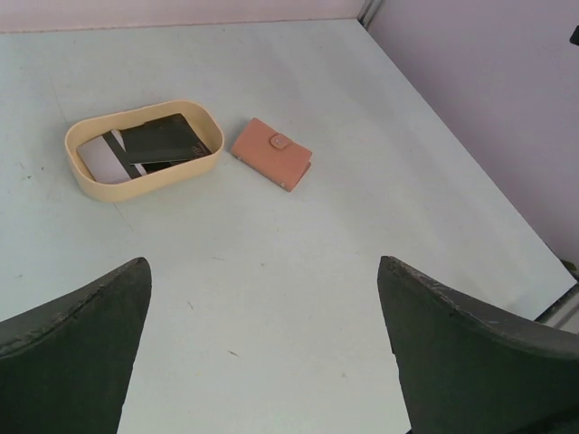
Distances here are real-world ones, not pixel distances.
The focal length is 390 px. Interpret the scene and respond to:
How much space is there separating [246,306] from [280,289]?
5.0cm

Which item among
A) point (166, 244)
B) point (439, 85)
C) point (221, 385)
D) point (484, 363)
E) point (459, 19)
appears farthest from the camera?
point (439, 85)

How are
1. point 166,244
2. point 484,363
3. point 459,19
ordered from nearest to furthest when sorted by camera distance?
point 484,363, point 166,244, point 459,19

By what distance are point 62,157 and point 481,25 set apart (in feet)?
2.533

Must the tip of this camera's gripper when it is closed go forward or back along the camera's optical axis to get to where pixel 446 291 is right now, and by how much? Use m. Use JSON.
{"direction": "back", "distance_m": 0.043}

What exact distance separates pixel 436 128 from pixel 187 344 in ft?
2.076

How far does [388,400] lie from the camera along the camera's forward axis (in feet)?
1.507

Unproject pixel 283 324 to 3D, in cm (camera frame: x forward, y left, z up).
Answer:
(45.9, 0.8, -12.7)

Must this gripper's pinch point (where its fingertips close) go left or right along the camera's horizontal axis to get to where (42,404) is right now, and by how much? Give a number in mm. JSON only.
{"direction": "left", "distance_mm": 40}

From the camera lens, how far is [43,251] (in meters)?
0.398

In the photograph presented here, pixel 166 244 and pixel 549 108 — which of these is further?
pixel 549 108

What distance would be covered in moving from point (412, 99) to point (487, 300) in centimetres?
42.6

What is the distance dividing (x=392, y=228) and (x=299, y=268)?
0.180 metres

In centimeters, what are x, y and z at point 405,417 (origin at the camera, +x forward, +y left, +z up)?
(45.7, -13.5, -23.3)

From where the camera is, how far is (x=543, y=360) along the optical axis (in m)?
0.062

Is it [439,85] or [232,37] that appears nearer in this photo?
[232,37]

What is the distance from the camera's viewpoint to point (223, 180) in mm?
532

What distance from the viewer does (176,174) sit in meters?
0.480

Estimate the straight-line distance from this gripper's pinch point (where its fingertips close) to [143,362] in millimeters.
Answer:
299

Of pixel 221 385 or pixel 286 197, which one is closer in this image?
pixel 221 385

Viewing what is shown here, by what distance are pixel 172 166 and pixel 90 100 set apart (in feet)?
0.522

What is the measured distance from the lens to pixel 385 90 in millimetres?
794

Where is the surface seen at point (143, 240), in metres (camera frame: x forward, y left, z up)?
(0.447, 0.172, -0.027)

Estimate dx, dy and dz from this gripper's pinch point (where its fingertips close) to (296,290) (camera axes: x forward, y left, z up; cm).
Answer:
(33.8, -1.8, -7.4)

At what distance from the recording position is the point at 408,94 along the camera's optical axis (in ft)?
2.675

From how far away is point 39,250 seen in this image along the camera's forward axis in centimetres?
39.8

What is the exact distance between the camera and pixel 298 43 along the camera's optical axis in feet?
2.519
